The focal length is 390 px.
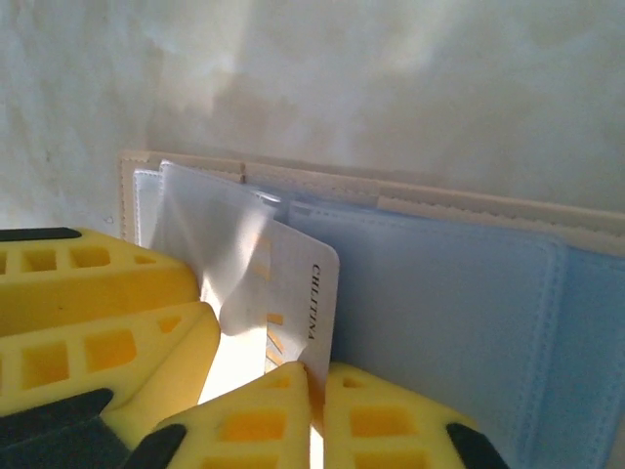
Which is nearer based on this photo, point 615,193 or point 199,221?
point 615,193

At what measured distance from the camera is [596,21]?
60 mm

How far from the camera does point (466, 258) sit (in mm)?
74

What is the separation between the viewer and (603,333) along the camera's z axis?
0.063 meters

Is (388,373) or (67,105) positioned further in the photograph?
(67,105)

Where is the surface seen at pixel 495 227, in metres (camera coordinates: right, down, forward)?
(0.035, -0.002, 0.073)

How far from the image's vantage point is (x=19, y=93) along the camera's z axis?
0.190 meters

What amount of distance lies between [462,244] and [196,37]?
9.4cm

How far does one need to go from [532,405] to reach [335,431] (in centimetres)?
3.8

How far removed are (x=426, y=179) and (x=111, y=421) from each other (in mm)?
79

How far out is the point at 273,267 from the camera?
0.318ft

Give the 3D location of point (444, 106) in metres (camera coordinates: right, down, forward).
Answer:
(0.026, -0.026, 0.076)

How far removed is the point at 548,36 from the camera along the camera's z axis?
0.064m

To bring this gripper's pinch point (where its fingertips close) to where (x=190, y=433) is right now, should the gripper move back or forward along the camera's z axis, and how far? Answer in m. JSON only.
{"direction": "back", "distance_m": 0.032}

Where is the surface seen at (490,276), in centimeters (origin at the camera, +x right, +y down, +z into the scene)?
(3.3, 0.7, 7.2)

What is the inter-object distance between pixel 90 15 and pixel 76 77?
0.086ft

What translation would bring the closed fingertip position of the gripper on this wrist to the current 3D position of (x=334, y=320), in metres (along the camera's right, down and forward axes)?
(0.005, -0.015, 0.001)

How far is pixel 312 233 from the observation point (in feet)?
0.304

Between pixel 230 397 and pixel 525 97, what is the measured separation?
7.7cm

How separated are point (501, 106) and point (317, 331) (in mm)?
60

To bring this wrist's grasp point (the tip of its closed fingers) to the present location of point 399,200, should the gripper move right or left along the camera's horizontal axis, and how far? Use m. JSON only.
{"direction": "right", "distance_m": 0.019}

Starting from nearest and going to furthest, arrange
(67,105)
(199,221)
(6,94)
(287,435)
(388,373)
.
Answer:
(287,435) < (388,373) < (199,221) < (67,105) < (6,94)

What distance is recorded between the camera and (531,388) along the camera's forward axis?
0.070 metres

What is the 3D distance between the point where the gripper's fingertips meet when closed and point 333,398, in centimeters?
2.2

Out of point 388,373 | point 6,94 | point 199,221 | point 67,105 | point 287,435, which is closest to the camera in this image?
point 287,435

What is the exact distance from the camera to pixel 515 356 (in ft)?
0.233

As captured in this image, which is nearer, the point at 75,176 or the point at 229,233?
the point at 229,233
